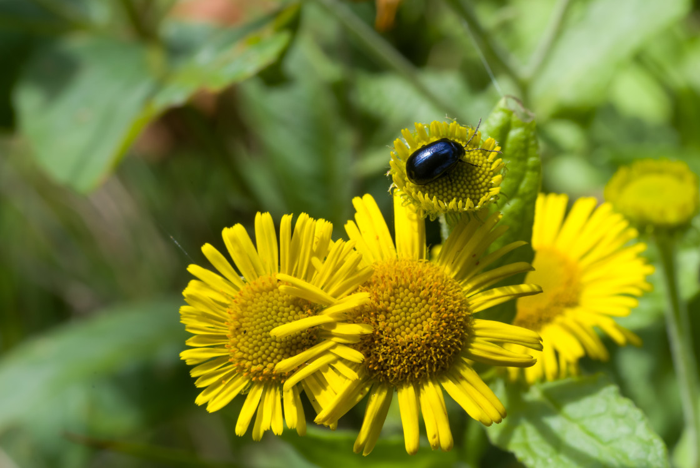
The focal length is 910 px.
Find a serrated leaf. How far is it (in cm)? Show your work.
Pixel: (515, 183)
Edge pixels: (507, 320), (515, 101)
Apparent span = sqrt((515 - 507)^2 + (320 - 101)^2) = 219 px
Actual span ≈ 2.1 cm
Depth = focal length * actual span / apparent span = 910 * 2.1 / 219 = 8.7 cm
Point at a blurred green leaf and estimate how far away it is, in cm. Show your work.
Pixel: (123, 92)
Edge pixels: (22, 130), (287, 31)
Apparent span = sqrt((287 - 22)^2 + (130 - 31)^2) = 283 px
Actual span ≈ 4.6 cm
Depth = focal length * actual span / apparent span = 910 * 4.6 / 283 = 14.8 cm
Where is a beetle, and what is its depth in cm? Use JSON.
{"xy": [437, 159], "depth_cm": 8.0}
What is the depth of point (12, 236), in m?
0.191
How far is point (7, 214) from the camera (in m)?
0.193
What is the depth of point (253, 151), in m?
0.188
